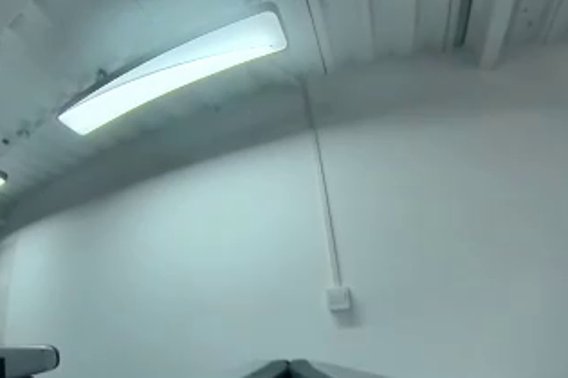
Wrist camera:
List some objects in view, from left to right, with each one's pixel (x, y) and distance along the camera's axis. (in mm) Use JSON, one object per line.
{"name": "fluorescent ceiling light", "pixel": [260, 35], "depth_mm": 909}
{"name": "white wall socket", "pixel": [338, 297], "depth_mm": 1052}

